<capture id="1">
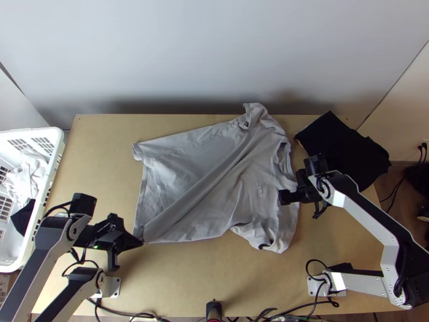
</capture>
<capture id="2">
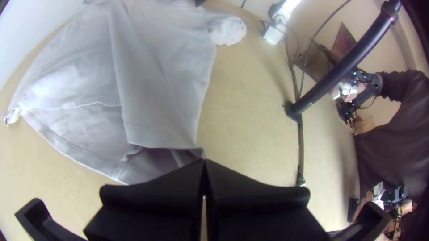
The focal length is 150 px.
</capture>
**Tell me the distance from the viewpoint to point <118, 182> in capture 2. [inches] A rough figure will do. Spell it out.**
Six inches

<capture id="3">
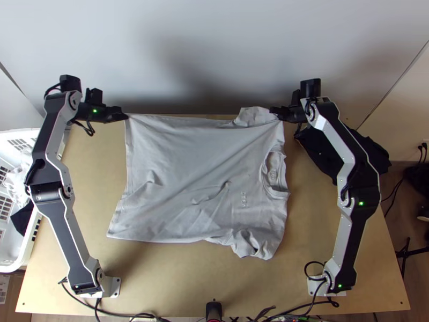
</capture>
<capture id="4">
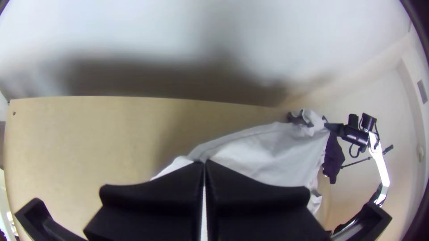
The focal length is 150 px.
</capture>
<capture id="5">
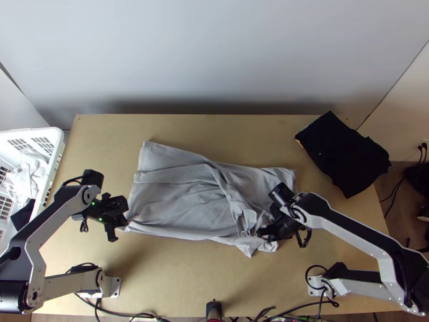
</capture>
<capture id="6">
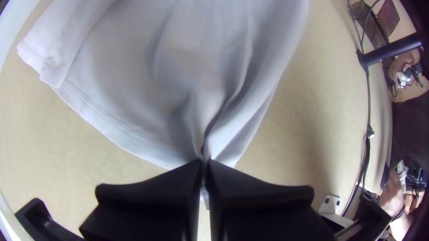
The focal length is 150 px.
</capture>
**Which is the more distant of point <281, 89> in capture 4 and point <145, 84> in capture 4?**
Point <281, 89> in capture 4

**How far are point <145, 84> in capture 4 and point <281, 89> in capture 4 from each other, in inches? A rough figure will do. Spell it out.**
Twenty-eight inches

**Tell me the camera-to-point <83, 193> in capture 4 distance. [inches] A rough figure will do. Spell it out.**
Six inches

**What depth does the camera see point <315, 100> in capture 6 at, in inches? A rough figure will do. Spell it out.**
Five inches

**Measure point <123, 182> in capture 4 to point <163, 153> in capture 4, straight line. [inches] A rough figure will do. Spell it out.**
Three inches

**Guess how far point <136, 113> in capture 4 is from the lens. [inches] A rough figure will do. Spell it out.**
Nine inches

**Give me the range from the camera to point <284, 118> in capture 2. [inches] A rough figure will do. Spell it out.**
Eleven inches

